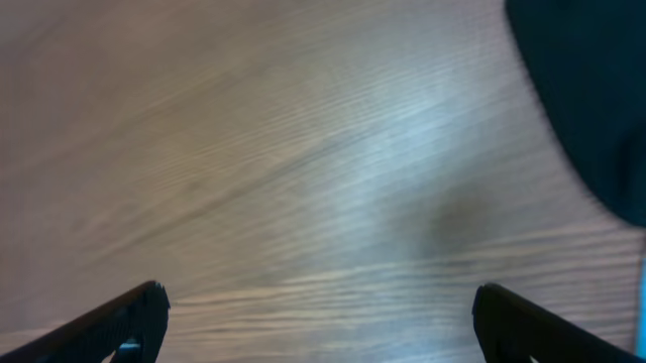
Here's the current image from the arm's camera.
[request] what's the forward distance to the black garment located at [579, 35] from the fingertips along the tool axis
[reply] approximately 18.0 centimeters
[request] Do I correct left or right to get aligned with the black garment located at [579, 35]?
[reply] right
